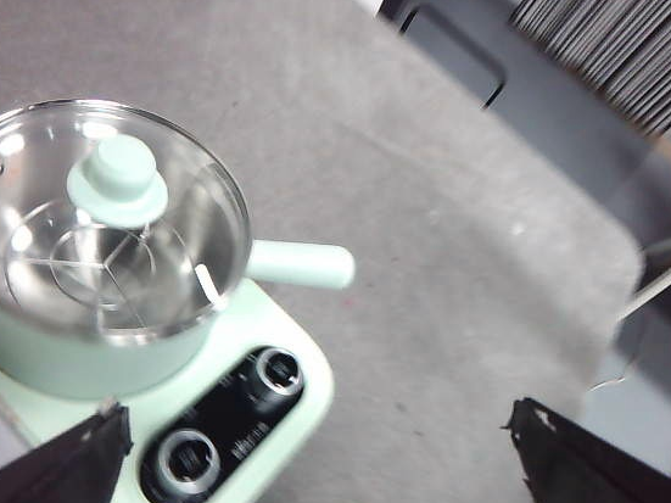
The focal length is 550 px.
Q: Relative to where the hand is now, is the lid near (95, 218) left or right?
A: Left.
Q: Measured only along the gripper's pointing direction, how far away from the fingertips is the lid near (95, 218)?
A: 16.8 cm.
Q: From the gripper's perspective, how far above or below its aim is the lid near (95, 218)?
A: Up: 0.5 cm.
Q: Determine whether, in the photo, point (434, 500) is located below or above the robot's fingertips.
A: Below.
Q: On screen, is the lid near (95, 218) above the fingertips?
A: Yes.
